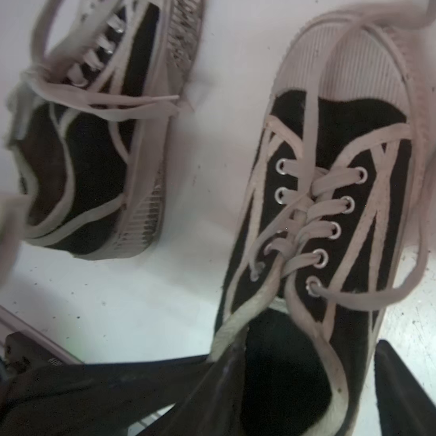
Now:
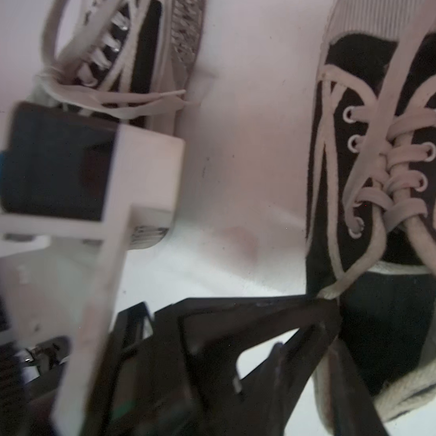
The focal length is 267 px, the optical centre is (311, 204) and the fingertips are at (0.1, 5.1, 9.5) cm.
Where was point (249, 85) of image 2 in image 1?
[245, 94]
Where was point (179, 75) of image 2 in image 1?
[174, 80]
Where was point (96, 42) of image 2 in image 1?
[90, 43]
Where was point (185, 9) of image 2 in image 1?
[183, 16]
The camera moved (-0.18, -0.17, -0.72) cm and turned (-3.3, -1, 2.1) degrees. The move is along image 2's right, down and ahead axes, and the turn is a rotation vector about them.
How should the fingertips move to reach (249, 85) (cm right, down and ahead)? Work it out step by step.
Same point in image 1: (245, 94)
Lens distortion: small
Without the rotation = (245, 94) rotated by (3.3, 1, -2.1) degrees = (244, 79)
Disparity in y = 79 - 85 = -6 px, too small to triangulate
Estimated depth ≈ 20.6 cm
Right of the camera ≈ -4.8 cm
Down from the camera ≈ -8.6 cm
Offset = (right, down, depth) - fingertips = (-4.8, -8.6, 20.6) - (0.1, 5.1, 9.5) = (-4.9, -13.7, 11.1) cm
Would the fingertips close on that exact spot? no
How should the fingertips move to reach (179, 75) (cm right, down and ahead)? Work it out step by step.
Same point in image 1: (174, 80)
Lens distortion: small
Without the rotation = (174, 80) rotated by (3.3, 1, -2.1) degrees = (171, 67)
Disparity in x = 171 - 179 = -8 px, too small to triangulate
Estimated depth ≈ 21.2 cm
Right of the camera ≈ -10.5 cm
Down from the camera ≈ -9.6 cm
Offset = (right, down, depth) - fingertips = (-10.5, -9.6, 21.2) - (0.1, 5.1, 9.5) = (-10.6, -14.7, 11.7) cm
Would the fingertips close on that exact spot? no
